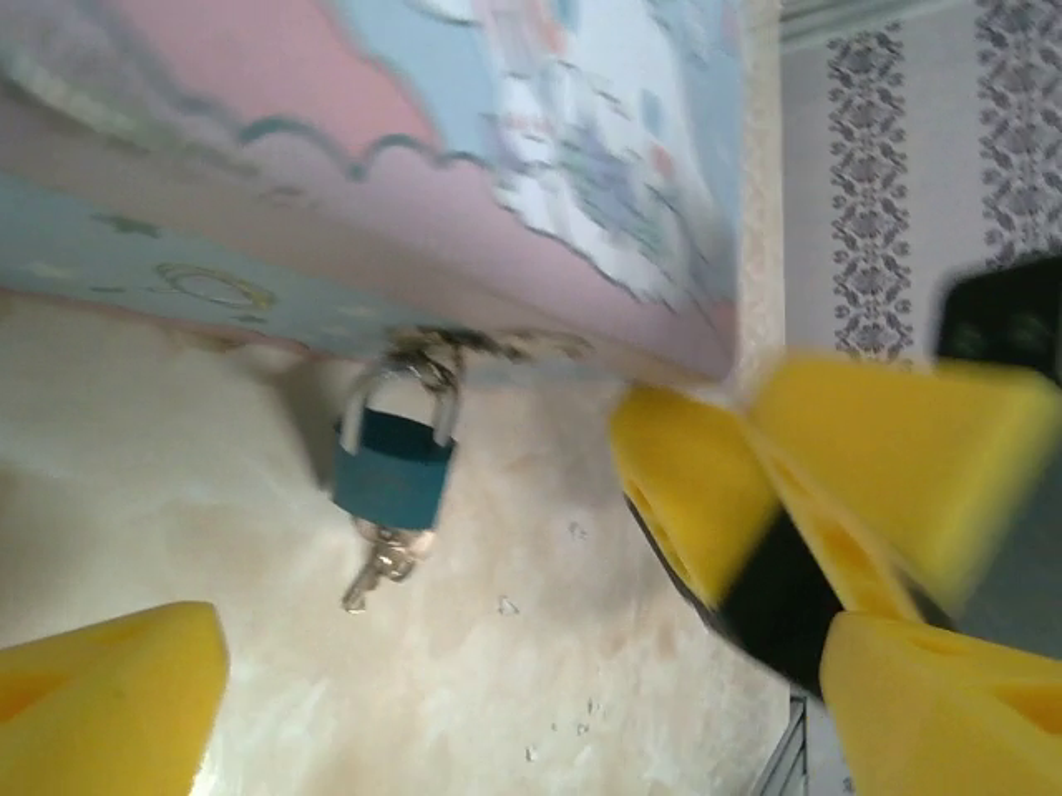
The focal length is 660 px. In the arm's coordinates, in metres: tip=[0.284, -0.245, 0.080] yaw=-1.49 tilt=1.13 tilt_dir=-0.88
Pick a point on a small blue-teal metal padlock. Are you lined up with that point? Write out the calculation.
Small blue-teal metal padlock: pixel (394, 471)
Spot straight below the gripper: (230, 593)
Offset right in the picture ~ 0.019 m
Offset up in the picture ~ 0.024 m
Picture right, in the arm's axes = (cos(yaw), sin(yaw)) = (cos(-1.49), sin(-1.49)) = (0.081, -0.997)
Picture up, in the arm's axes = (-sin(yaw), cos(yaw)) = (0.997, 0.081)
Move = offset right * picture right + offset up * picture up = 0.019 * (0.081, -0.997) + 0.024 * (0.997, 0.081) = (0.025, -0.017) m
Goal = tip + move = (0.284, -0.245) + (0.025, -0.017) = (0.309, -0.262) m
Distance to move = sqrt(0.025**2 + (-0.017)**2) = 0.030 m
Lined up (within 0.02 m)? 0.030 >= 0.02, so no
